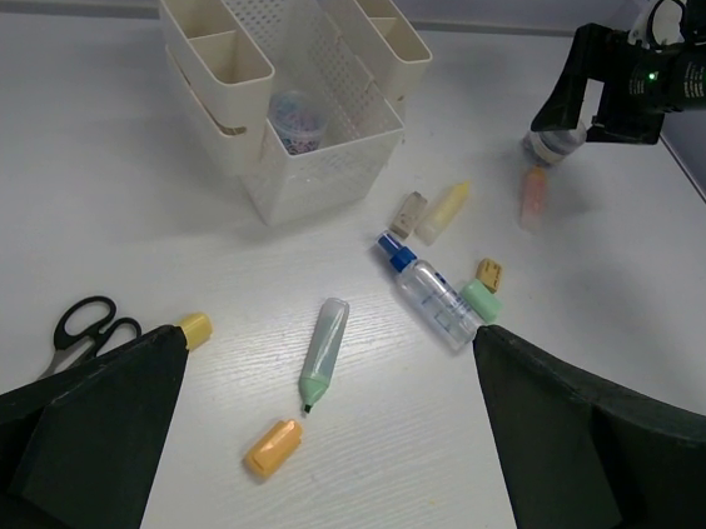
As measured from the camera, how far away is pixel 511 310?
502mm

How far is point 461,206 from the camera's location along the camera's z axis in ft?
1.792

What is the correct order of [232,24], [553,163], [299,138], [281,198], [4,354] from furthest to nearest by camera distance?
[553,163] → [299,138] → [281,198] → [232,24] → [4,354]

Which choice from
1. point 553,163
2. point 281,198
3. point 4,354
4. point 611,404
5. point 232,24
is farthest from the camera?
point 553,163

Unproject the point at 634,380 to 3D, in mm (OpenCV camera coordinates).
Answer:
(295, 122, 509)

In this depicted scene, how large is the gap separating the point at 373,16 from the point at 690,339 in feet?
1.648

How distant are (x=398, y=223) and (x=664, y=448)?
0.440 metres

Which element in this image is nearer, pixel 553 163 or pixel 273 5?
pixel 273 5

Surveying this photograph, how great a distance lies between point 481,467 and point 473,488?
0.020m

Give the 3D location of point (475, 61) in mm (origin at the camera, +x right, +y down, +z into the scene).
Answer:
(171, -284, 696)

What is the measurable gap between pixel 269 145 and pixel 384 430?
0.815 ft

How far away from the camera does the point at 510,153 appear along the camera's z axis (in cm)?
62.3

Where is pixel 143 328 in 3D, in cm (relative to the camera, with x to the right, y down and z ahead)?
(-16.4, 5.0, 37.8)

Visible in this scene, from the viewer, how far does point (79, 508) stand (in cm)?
9.1

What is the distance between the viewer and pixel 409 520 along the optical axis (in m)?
0.371

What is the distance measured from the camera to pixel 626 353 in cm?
52.4

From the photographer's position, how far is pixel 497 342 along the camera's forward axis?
132mm

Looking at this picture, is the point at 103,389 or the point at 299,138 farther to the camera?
the point at 299,138

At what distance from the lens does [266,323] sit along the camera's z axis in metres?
0.413

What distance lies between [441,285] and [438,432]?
0.428ft

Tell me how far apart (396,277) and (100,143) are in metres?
0.300

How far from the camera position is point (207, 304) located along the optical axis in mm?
404
